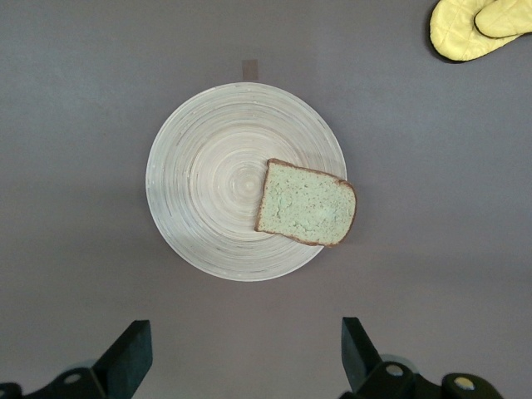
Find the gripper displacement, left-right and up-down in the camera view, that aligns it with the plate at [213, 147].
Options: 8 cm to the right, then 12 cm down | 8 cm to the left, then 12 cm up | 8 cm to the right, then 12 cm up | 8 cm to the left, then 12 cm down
8 cm to the left, then 12 cm up

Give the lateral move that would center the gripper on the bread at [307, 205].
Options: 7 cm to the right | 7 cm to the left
7 cm to the right

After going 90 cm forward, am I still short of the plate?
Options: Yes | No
No

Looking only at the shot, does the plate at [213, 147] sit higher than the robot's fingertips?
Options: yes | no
yes

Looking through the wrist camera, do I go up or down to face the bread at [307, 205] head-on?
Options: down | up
up

